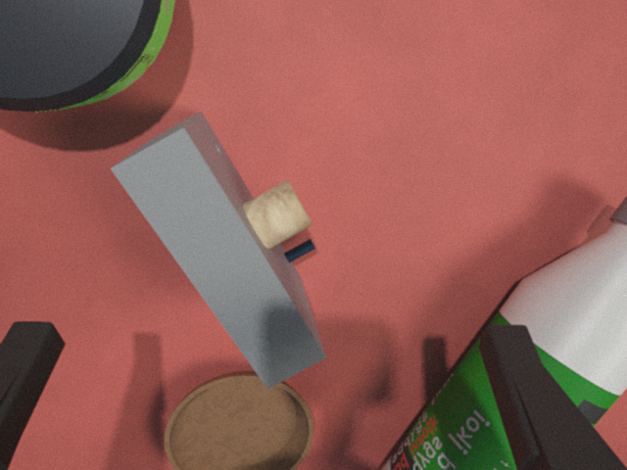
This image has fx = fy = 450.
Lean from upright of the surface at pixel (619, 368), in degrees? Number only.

89

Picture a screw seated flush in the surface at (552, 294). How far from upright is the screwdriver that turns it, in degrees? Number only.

79

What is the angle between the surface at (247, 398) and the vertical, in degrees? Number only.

90

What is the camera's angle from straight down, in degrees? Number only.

21

